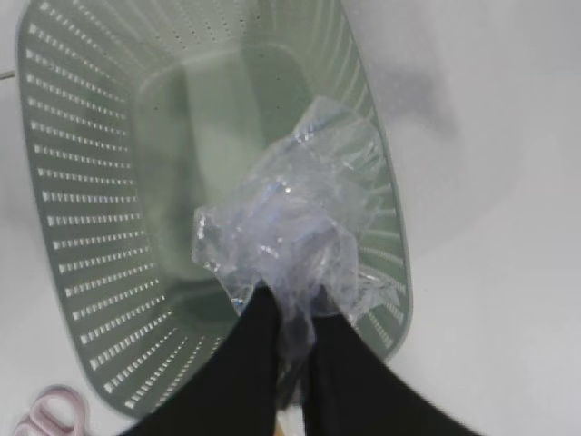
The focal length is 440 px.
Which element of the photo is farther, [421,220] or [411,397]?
[421,220]

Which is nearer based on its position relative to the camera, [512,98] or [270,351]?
[270,351]

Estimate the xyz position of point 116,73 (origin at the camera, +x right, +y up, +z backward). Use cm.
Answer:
(-10.6, 7.7, -27.0)

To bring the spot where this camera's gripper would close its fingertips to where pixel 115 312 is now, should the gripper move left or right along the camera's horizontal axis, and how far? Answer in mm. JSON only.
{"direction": "left", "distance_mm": 89}

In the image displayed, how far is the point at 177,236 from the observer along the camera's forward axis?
28.5cm

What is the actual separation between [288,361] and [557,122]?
0.817 ft

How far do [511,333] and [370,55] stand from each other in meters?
0.191

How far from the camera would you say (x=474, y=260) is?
0.900ft

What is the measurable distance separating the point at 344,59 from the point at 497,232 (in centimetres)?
14.5

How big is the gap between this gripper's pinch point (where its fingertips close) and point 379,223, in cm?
11.1

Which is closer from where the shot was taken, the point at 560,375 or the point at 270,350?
the point at 270,350

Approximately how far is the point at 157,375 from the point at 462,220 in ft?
0.639

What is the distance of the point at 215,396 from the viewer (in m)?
0.068

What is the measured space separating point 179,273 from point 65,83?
0.127 m

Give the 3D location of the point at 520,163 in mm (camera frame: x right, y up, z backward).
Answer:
(140, 22, -274)

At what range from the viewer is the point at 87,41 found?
0.237 m

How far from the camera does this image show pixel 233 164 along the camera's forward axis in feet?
0.934

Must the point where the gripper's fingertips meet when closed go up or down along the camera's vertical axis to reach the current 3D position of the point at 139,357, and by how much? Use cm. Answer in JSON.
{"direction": "down", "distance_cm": 5.4}

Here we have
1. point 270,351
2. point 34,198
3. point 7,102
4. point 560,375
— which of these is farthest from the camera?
point 7,102

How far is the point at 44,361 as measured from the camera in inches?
11.48

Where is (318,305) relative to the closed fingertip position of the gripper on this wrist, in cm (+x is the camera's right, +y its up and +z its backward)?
(0.7, 0.2, 2.1)

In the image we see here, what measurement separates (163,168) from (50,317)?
122 mm

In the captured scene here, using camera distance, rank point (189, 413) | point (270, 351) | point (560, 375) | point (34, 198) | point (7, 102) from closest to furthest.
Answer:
point (189, 413) → point (270, 351) → point (34, 198) → point (560, 375) → point (7, 102)

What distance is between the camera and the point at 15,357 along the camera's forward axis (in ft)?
0.961

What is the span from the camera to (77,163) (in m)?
0.236

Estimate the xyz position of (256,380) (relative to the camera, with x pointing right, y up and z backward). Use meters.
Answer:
(-0.006, -0.029, -0.073)

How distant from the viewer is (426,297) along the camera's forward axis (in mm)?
276
